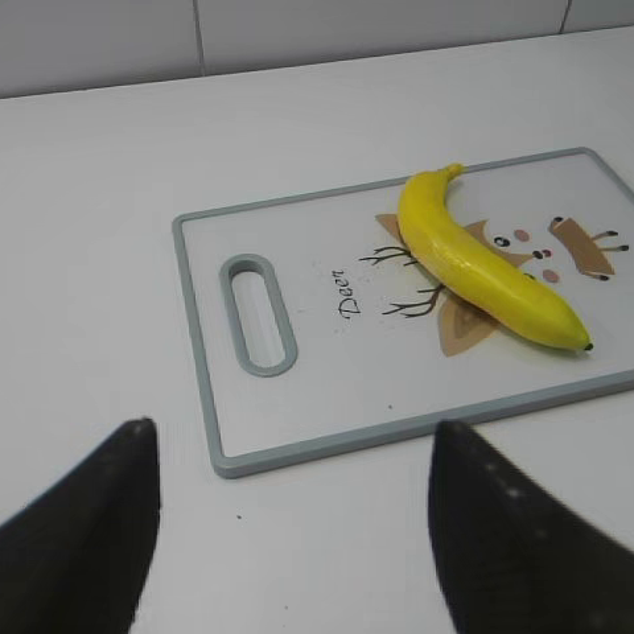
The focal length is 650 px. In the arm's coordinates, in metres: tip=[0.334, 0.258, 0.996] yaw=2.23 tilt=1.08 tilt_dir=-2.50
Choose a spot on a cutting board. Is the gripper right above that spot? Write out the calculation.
Cutting board: at (292, 410)
Going straight down, the gripper lands: below the picture
Offset right in the picture ≈ 0.010 m
Offset up in the picture ≈ 0.157 m
Picture right, in the arm's axes = (cos(yaw), sin(yaw)) = (cos(2.23), sin(2.23)) = (-0.612, 0.790)
Picture up, in the arm's axes = (-sin(yaw), cos(yaw)) = (-0.790, -0.612)
Move = offset right · picture right + offset up · picture up = 0.010 · (-0.612, 0.790) + 0.157 · (-0.790, -0.612) = (-0.130, -0.088) m
Target = tip + move = (0.334, 0.258) + (-0.130, -0.088) = (0.204, 0.170) m
Distance to move = √((-0.130)² + (-0.088)²) = 0.157 m
Lined up (within 0.02 m)? 0.157 ≥ 0.02, so no
